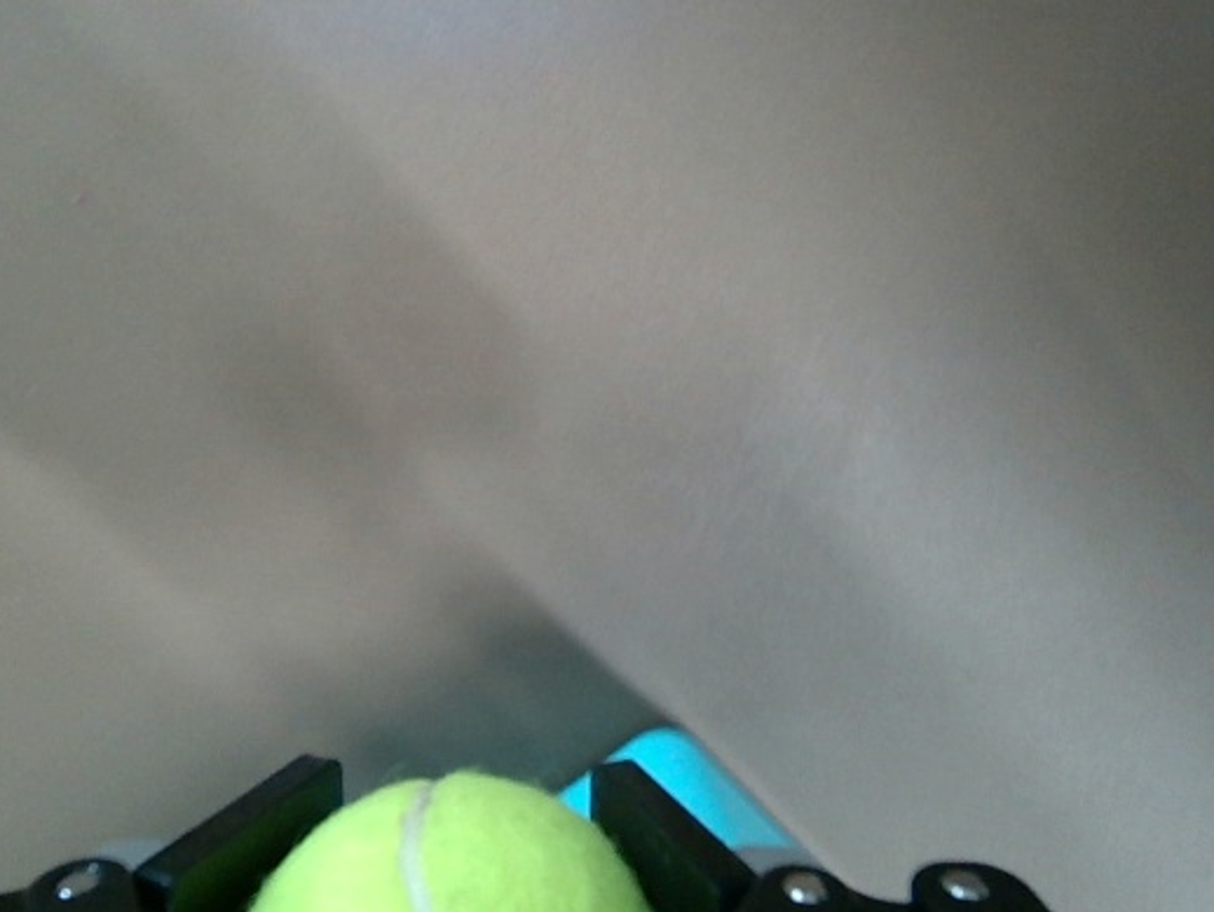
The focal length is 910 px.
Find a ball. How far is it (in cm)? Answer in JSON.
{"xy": [444, 901], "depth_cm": 9.9}
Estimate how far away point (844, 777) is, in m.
0.267
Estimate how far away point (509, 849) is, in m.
0.108
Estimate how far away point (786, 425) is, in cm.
22.7
